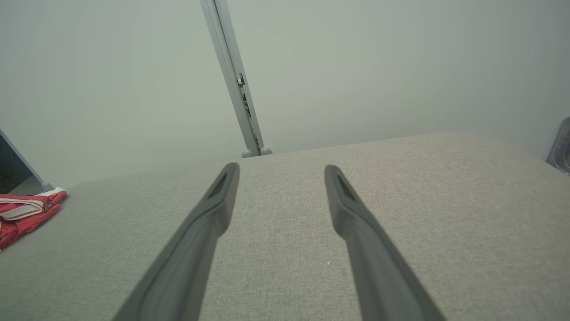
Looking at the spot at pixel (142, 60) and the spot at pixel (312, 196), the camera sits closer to the spot at pixel (312, 196).
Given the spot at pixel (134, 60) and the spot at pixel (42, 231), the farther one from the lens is the spot at pixel (134, 60).
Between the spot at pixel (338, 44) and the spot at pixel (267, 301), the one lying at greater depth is the spot at pixel (338, 44).
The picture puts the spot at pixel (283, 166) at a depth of 409 mm.
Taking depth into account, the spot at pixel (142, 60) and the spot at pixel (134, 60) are 27 mm apart.
